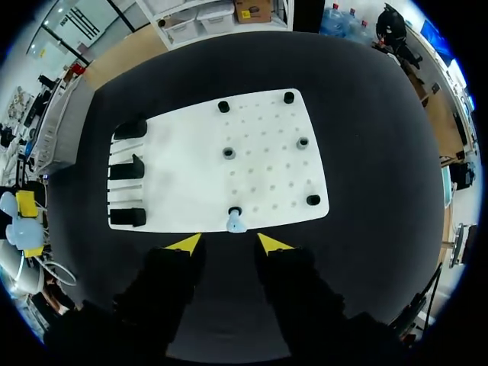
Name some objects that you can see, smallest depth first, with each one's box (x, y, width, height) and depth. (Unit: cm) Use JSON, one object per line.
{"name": "light blue plastic peg", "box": [226, 209, 21, 24], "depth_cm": 12.9}
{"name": "black cylindrical peg", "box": [284, 92, 10, 12], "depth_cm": 16.4}
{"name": "white pegboard", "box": [108, 89, 221, 144], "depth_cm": 16.9}
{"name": "black cylindrical peg", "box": [218, 101, 12, 12], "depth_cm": 17.4}

